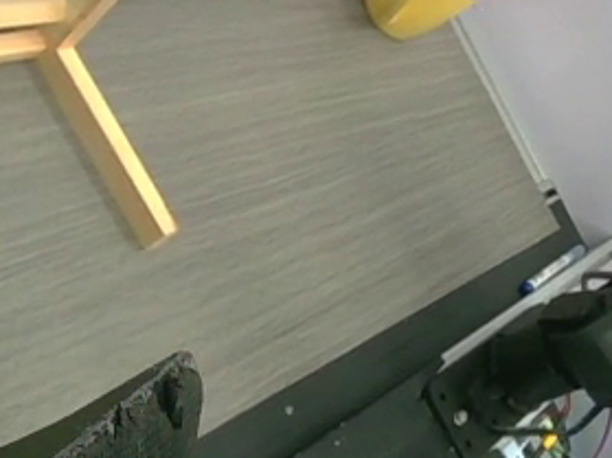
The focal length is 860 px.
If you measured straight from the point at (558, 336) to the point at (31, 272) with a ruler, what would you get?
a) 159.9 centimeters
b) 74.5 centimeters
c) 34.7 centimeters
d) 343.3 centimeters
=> c
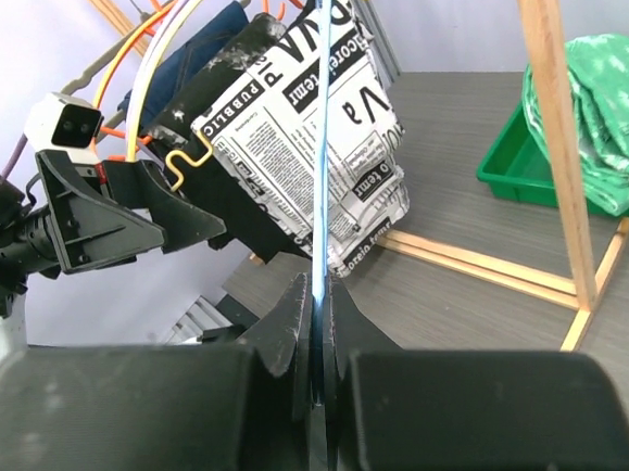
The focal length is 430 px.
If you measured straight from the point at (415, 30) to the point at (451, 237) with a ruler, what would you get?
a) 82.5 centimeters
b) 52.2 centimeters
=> b
